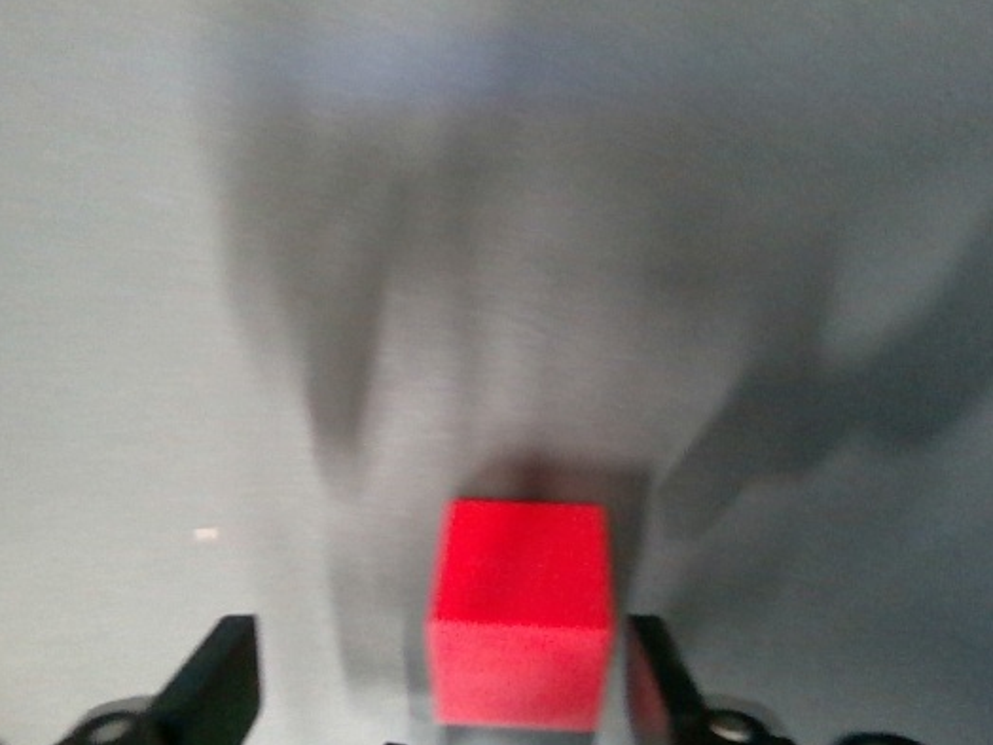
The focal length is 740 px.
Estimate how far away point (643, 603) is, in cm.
18.0
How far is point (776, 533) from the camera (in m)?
0.16
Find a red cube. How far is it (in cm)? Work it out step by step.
Position in the image: (522, 599)
Edge pixels: (514, 726), (525, 503)
Size in pixels = sqrt((525 - 514)^2 + (726 - 503)^2) = 223 px
Real size ≈ 4.6 cm
Depth = focal length * real size / size in pixels = 740 * 4.6 / 223 = 15.3 cm
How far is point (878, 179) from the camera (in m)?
0.12
